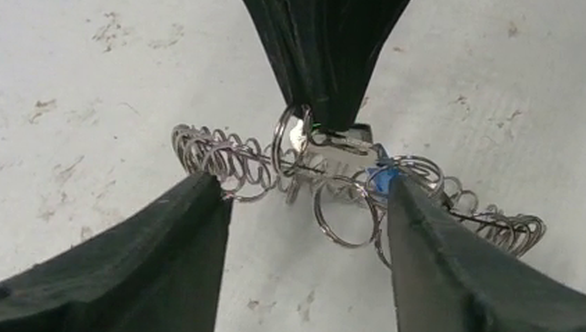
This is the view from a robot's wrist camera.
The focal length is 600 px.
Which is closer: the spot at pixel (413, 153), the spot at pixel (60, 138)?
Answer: the spot at pixel (413, 153)
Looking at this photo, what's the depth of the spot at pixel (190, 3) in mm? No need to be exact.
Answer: 409 millimeters
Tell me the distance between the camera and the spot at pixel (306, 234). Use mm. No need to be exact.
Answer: 304 millimeters
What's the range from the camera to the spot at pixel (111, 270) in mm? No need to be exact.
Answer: 88 millimeters
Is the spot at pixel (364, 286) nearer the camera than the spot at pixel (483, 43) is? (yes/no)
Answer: yes
